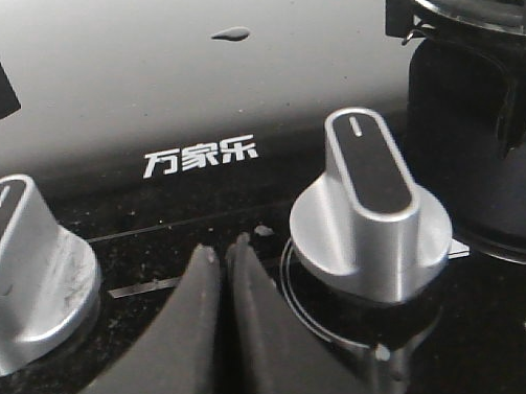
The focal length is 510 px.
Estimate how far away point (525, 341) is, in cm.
12.3
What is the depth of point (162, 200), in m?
0.185
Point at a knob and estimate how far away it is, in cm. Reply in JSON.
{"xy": [372, 234], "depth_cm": 10.9}
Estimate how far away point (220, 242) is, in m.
0.163
